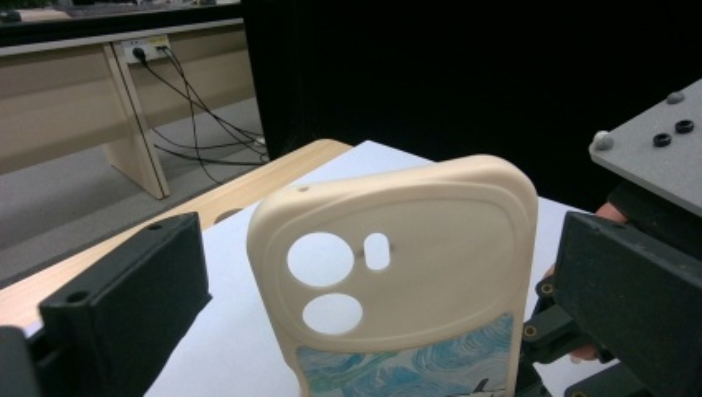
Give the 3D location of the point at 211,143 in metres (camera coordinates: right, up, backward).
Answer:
(-0.820, 0.333, -2.114)

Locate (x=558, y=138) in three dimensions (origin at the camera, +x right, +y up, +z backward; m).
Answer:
(0.516, 0.152, -0.883)

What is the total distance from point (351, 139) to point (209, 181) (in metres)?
0.807

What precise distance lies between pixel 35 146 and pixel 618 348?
1673 mm

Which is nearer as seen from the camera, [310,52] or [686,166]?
[686,166]

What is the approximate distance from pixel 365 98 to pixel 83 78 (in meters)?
1.013

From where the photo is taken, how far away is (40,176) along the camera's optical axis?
6.111 feet

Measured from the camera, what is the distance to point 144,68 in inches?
55.30

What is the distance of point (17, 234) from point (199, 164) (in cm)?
79.2

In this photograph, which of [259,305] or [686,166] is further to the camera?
[259,305]

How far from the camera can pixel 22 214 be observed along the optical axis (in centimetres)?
159.3

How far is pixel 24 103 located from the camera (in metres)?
1.187

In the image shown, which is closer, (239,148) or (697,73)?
(697,73)

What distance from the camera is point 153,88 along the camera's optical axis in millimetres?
1462

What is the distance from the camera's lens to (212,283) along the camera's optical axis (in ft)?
1.075

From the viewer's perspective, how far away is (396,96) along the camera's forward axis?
117.4 centimetres

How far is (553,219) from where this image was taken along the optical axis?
0.398m
